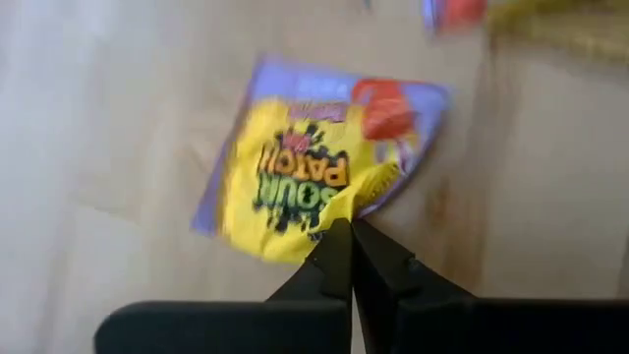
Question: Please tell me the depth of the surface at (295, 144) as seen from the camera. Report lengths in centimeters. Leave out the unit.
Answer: 12.1

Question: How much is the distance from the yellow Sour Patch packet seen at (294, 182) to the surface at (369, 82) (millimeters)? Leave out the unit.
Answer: 46

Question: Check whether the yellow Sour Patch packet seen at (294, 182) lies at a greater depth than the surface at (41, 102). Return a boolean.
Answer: False

